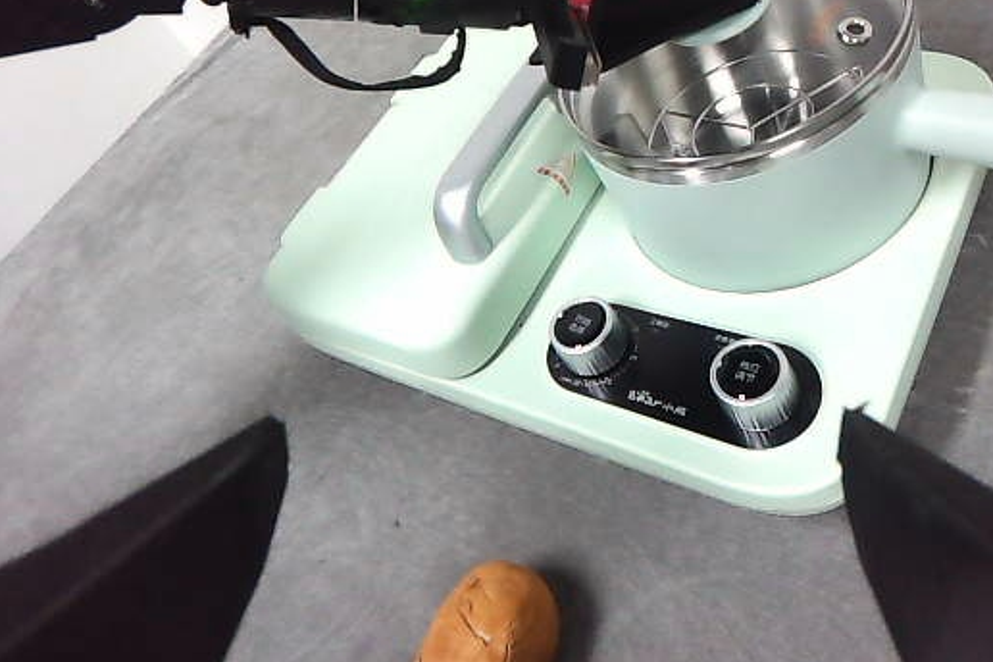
- the pot at (763, 154) along-axis offset from the jaw tips (meters): 0.22
- depth at the lid at (682, 112) (meters): 0.42
- left or right from the jaws to the pot at (763, 154): right
